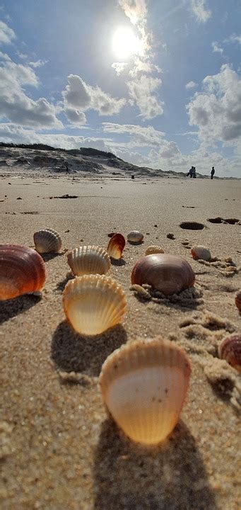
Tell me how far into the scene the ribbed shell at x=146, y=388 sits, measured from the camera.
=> Roughly 0.109 m from the viewpoint.
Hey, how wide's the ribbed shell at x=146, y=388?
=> I'd estimate 0.026 m.
